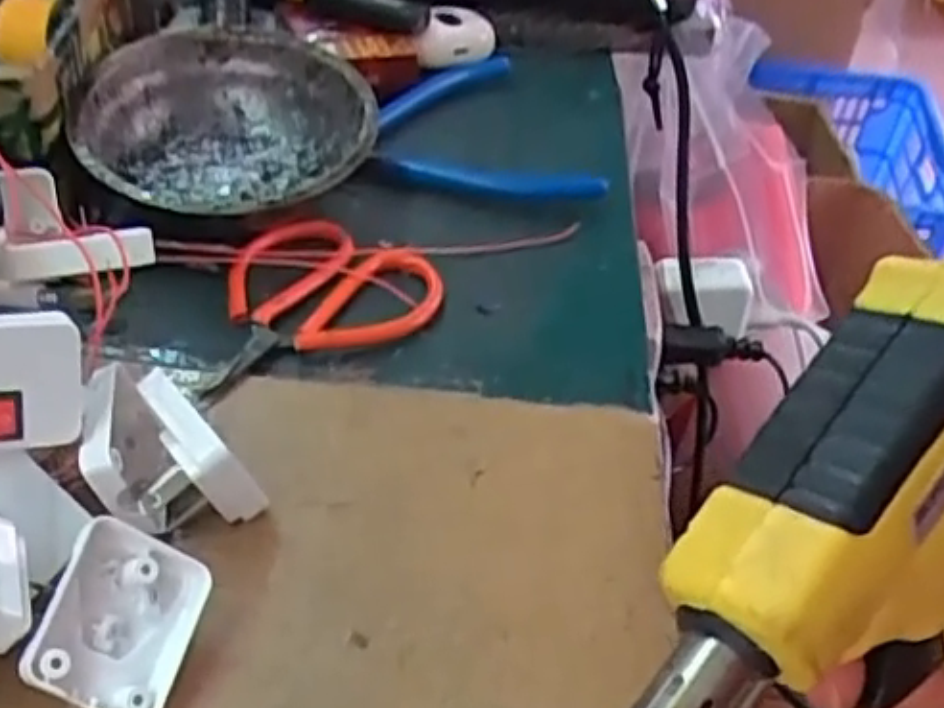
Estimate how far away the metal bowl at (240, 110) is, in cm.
47.5
